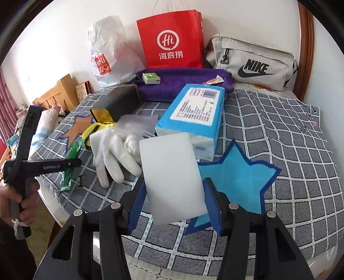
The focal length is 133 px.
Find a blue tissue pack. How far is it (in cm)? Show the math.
Pixel: (193, 116)
Edge pixels: (164, 112), (220, 125)
Apparent size = √((220 - 164)² + (125 - 112)²) = 57 px
Actual size ≈ 9.1 cm
Distance from the camera = focal length × actual size / apparent size = 133 × 9.1 / 57 = 21.2 cm
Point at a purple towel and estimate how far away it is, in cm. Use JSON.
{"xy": [176, 86], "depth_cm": 39.5}
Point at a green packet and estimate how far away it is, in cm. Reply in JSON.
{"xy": [69, 172], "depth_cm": 19.7}
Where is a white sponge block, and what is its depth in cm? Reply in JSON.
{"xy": [167, 159], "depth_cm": 11.5}
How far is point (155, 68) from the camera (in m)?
0.48
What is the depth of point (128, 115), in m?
0.29
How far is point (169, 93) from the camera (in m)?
0.32
